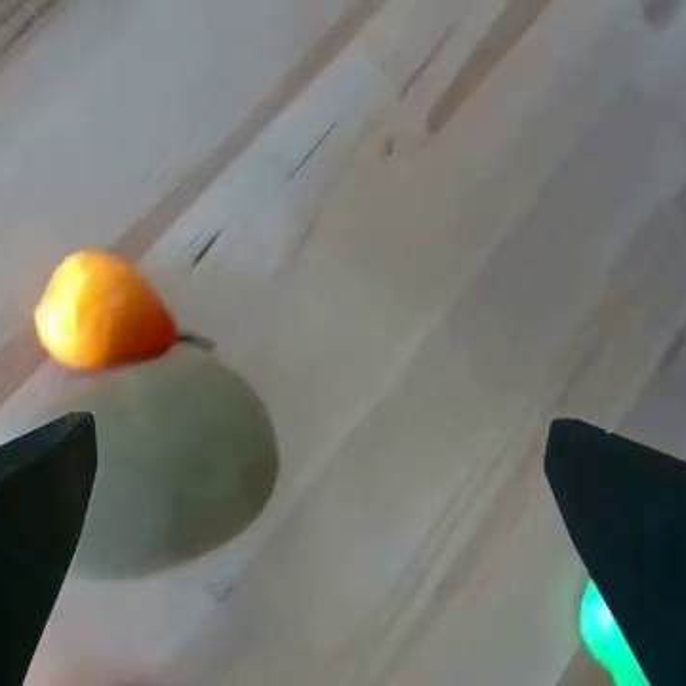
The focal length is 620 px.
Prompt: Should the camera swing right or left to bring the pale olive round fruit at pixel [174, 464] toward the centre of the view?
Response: left

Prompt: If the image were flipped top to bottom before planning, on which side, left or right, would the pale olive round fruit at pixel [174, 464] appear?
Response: left

